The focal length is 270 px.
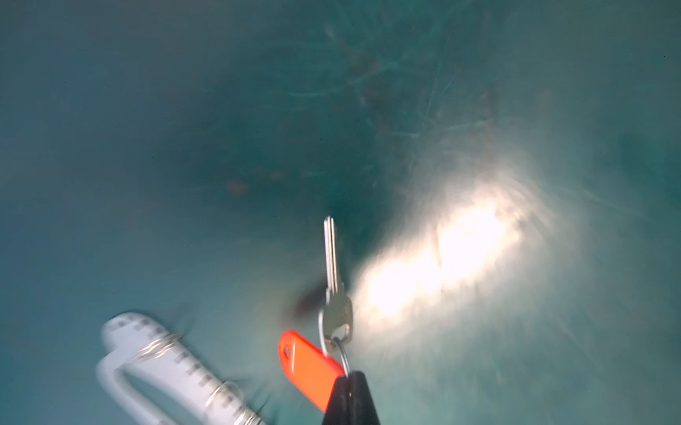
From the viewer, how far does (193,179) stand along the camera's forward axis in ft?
0.390

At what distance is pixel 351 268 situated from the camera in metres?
0.120

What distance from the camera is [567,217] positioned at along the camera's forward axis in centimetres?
9.8

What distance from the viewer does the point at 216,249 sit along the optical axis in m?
0.129

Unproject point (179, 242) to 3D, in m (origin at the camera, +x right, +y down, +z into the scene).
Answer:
(-0.078, 0.014, 0.131)

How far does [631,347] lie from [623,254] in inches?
1.83

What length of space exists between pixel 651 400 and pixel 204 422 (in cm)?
25.7

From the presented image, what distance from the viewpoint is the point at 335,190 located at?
110mm

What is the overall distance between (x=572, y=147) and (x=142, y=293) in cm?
20.6

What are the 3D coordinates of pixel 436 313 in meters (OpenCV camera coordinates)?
(0.045, 0.045, 0.120)

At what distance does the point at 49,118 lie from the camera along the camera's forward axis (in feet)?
0.396

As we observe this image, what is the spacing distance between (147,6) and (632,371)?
0.243m

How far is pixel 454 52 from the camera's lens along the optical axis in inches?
3.50

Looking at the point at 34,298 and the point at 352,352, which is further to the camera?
the point at 34,298

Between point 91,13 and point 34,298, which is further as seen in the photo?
point 34,298

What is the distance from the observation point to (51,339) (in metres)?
0.172

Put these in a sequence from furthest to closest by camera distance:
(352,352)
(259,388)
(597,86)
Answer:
(259,388) > (352,352) > (597,86)

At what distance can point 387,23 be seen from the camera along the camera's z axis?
3.53 inches

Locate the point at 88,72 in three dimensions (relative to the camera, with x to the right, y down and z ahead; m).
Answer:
(-0.099, -0.051, 0.112)

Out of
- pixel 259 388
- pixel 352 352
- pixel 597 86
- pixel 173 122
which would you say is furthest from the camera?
pixel 259 388

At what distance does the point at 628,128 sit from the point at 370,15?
91 mm

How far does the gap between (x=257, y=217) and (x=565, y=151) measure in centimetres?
12.1
